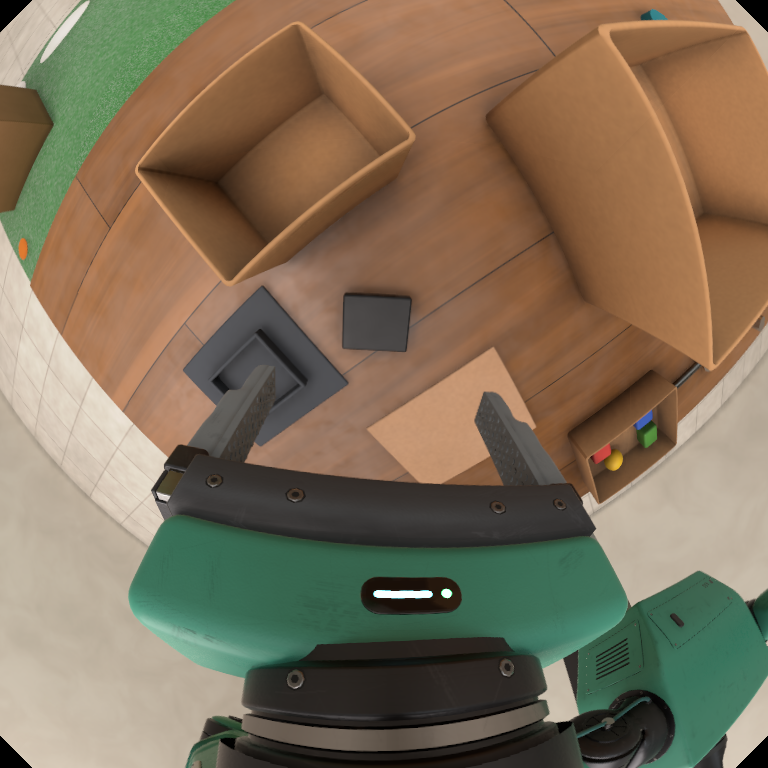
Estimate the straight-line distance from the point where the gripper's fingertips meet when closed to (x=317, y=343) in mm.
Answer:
131

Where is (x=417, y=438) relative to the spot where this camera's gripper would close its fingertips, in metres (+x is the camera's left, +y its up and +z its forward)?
(-0.037, -0.051, 0.159)

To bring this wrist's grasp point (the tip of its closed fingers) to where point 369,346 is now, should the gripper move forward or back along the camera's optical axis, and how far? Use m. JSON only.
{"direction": "forward", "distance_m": 0.100}

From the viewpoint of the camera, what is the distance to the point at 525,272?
248mm

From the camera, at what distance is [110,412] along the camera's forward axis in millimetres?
1224

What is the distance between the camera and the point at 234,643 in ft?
0.12

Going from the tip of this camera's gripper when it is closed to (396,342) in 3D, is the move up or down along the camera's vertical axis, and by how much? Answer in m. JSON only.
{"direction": "up", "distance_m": 0.041}

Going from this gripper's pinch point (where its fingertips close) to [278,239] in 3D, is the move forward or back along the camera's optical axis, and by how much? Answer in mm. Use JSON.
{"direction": "back", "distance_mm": 32}

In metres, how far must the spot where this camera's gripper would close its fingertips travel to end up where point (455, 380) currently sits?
0.15

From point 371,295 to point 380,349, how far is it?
0.155 feet

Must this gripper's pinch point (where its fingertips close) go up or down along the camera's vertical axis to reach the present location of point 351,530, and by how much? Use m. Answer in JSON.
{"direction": "down", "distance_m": 0.025}

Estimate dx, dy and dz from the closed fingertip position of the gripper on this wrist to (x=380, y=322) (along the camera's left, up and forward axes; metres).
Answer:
(0.001, 0.057, 0.091)

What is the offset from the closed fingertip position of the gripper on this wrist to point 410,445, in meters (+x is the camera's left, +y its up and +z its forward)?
(-0.030, -0.059, 0.163)

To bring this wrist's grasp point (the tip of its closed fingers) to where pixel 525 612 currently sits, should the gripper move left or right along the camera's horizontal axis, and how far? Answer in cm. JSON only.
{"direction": "right", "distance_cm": 3.0}

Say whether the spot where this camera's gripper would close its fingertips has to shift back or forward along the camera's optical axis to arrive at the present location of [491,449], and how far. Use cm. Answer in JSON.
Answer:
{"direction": "back", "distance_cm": 1.9}

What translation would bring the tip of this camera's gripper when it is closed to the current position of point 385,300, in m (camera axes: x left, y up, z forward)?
(-0.003, 0.073, 0.082)

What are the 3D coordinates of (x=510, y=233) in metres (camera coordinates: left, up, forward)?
(-0.108, 0.129, 0.232)

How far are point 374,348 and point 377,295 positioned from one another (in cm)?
4.6

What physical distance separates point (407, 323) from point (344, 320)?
0.05 m

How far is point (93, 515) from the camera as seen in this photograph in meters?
1.53
